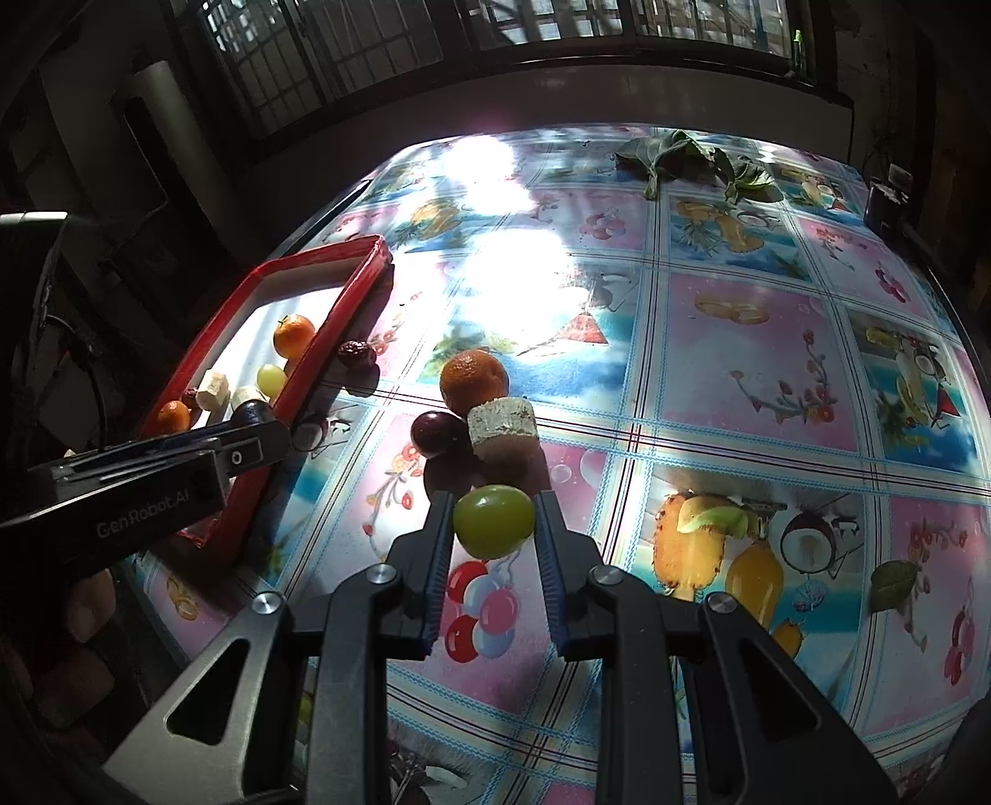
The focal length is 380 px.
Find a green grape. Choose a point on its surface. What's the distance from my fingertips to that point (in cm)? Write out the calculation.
Where the fingertips would meet: pixel (494, 513), depth ≈ 12.9 cm
Green grape: pixel (493, 518), depth ≈ 10.9 cm
Forward = object depth − fingertip depth = 10.9 − 12.9 = -2.0 cm
Right of the fingertips ≈ 0.0 cm
Down from the fingertips ≈ -0.4 cm
Straight-line distance = √(forward² + right² + down²) = √((-2.0)² + 0.0² + (-0.4)²) = 2.0 cm
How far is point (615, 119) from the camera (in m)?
0.938
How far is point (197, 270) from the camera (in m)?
1.282
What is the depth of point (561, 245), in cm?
28.4
